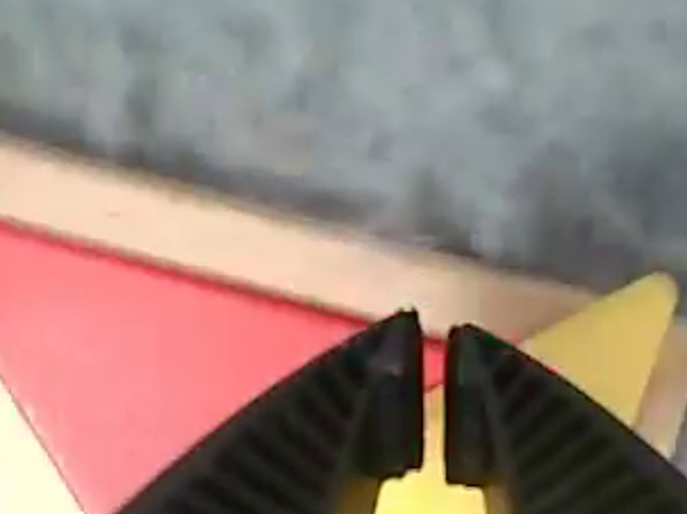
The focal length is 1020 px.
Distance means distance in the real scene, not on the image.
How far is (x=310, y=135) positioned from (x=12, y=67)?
0.142 feet

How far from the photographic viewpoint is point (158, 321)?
145 millimetres

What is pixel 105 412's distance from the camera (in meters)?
0.15

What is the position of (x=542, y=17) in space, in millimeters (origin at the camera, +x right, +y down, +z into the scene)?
(27, -33, 138)

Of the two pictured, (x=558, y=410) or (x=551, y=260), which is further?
(x=551, y=260)

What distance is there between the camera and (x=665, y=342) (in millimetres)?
134

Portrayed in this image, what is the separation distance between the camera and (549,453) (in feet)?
0.34

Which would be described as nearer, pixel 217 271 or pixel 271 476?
pixel 271 476

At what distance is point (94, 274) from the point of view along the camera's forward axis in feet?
0.48

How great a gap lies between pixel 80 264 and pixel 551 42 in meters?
0.07

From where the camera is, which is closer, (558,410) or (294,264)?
(558,410)

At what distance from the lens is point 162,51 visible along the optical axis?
150 millimetres

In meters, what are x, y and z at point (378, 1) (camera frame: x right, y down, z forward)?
(0.005, -0.036, 0.142)

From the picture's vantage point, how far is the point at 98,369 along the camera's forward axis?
0.15 metres

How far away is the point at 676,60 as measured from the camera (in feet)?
0.44

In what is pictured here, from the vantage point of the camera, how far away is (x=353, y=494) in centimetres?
10.6

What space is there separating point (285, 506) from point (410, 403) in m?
0.03

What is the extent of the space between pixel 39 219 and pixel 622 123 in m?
0.08

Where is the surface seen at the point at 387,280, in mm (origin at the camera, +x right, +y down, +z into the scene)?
(6, 3, 139)

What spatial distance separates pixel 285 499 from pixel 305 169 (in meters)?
0.06
